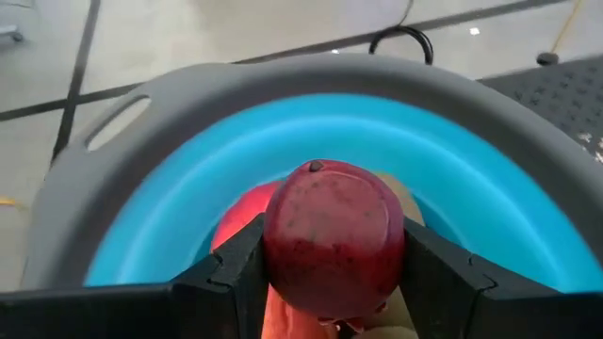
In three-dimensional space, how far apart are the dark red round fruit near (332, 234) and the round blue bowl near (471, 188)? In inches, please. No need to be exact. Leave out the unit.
3
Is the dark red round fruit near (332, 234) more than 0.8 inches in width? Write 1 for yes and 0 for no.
1
